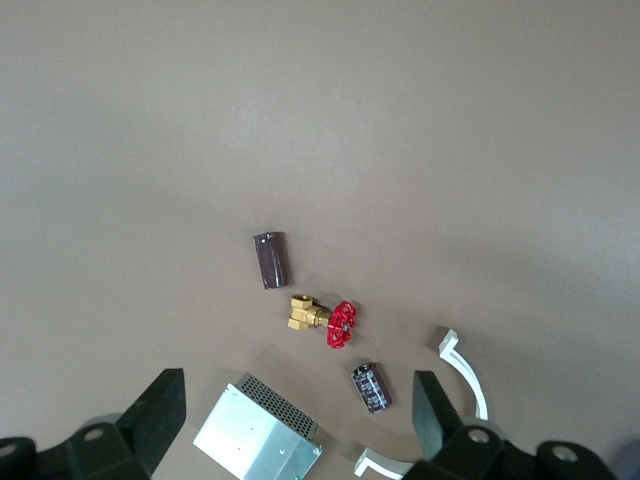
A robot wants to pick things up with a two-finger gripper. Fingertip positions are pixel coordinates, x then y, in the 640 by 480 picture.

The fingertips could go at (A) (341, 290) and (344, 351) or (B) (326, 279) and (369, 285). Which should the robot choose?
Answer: A

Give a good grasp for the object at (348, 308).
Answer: [[317, 347], [367, 293]]

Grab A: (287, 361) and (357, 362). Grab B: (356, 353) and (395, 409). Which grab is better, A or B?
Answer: B

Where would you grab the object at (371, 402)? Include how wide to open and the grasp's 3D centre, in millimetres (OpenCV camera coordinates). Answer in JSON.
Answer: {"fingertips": [[354, 389], [392, 376]], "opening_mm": 47, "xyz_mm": [56, 157, 435]}

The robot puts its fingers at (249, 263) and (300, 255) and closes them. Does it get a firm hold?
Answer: Yes

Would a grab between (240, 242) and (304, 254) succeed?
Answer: Yes

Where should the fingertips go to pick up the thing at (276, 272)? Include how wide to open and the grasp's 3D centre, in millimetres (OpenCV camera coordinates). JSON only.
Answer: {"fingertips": [[256, 262], [292, 255]], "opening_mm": 45, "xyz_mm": [-56, 17, 443]}

